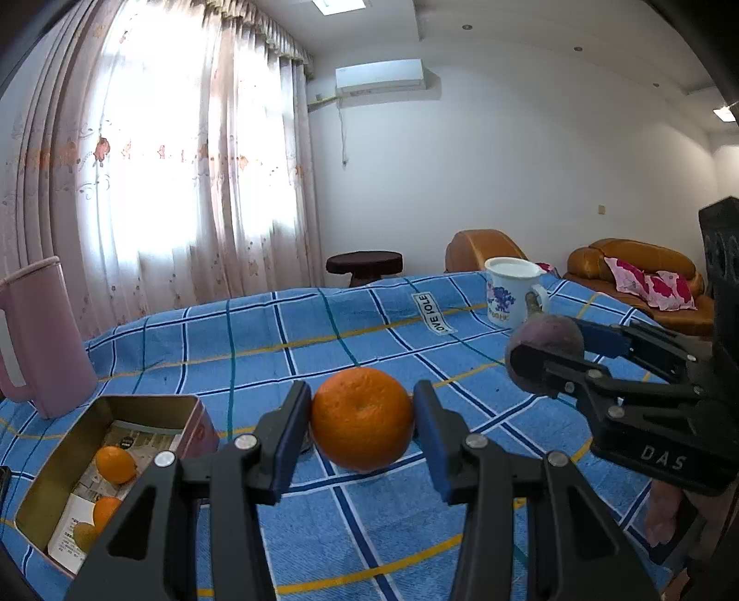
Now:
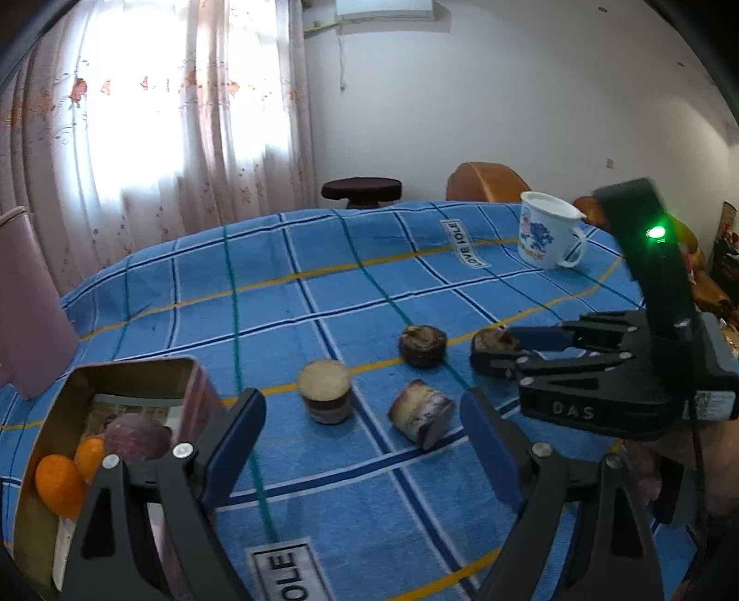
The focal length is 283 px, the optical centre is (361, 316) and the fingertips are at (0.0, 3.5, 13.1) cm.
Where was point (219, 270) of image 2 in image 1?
[221, 337]
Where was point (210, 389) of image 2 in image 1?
[208, 423]
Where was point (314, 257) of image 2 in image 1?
[299, 330]
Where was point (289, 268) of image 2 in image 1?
[279, 339]
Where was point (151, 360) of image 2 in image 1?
[165, 396]
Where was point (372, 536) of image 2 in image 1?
[309, 532]
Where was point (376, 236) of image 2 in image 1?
[353, 311]
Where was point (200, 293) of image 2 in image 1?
[205, 355]
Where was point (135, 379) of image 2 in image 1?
[150, 410]
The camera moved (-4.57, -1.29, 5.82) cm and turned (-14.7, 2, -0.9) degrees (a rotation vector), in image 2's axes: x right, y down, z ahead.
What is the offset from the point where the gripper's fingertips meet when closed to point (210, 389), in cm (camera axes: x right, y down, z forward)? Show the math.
In image 1: (208, 423)
Lens distortion: too large to triangulate
Estimated depth ≈ 16.0 cm
Right of the camera ≈ -9.7 cm
Down from the camera ≈ 4.7 cm
From the fingertips = (right, down, depth) - fingertips = (-9.7, 4.7, 16.0) - (0.0, 3.5, 13.1) = (-9.7, 1.2, 2.9) cm
Between the fingers? no
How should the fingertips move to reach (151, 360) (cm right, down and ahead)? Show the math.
In image 1: (165, 396)
Lens distortion: too large to triangulate
Estimated depth ≈ 15.3 cm
Right of the camera ≈ -14.4 cm
Down from the camera ≈ 3.1 cm
From the fingertips = (right, down, depth) - fingertips = (-14.4, 3.1, 15.3) - (0.0, 3.5, 13.1) = (-14.4, -0.4, 2.2) cm
Between the fingers? no
